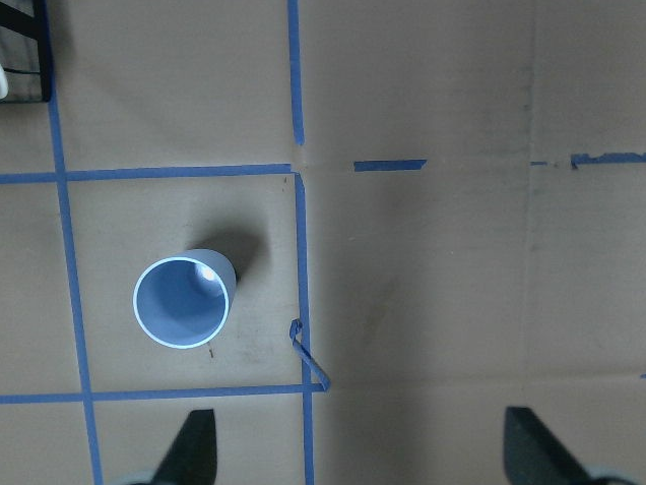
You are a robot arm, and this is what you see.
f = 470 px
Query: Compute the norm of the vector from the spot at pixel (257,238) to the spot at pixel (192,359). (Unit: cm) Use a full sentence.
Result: As the crow flies, the spot at pixel (257,238) to the spot at pixel (192,359) is 15.2 centimetres.
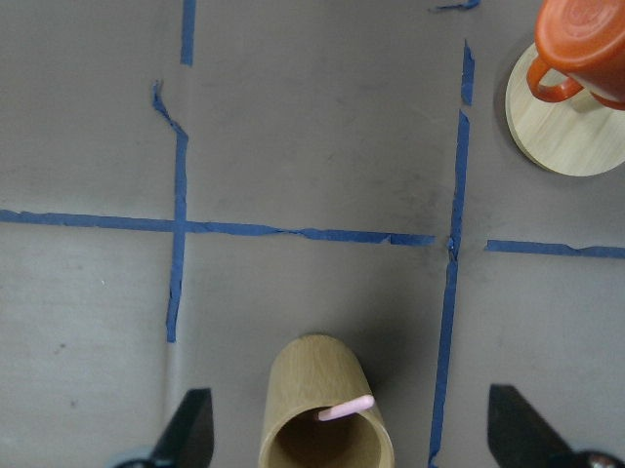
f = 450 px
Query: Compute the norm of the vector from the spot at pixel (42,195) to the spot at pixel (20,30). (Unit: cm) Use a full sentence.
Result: As the crow flies, the spot at pixel (42,195) to the spot at pixel (20,30) is 13.6 centimetres.
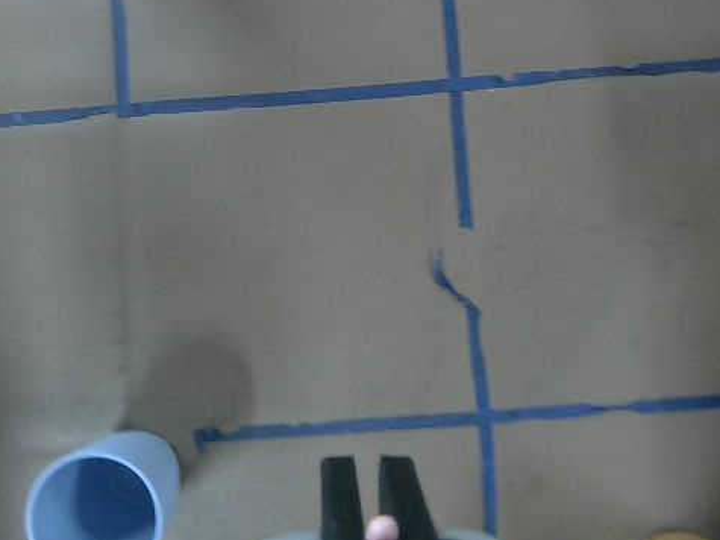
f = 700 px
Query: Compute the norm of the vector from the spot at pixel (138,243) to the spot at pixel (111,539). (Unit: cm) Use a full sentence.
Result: As the crow flies, the spot at pixel (138,243) to the spot at pixel (111,539) is 20.0 centimetres.
